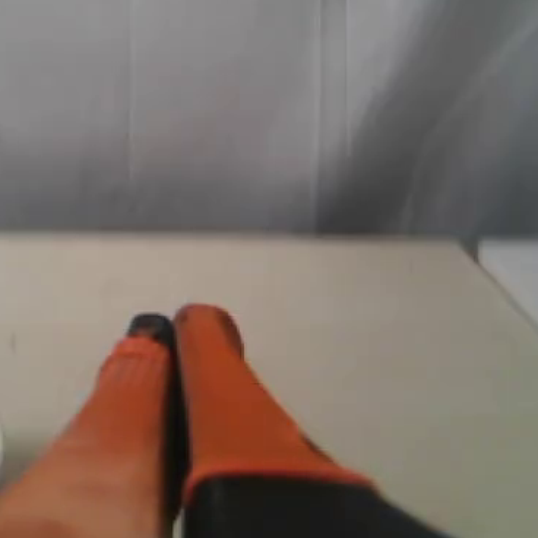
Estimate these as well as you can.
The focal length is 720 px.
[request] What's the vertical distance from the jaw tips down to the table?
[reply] around 283 millimeters
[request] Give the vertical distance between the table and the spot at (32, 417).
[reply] around 0 millimeters
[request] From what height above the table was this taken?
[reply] around 361 millimeters
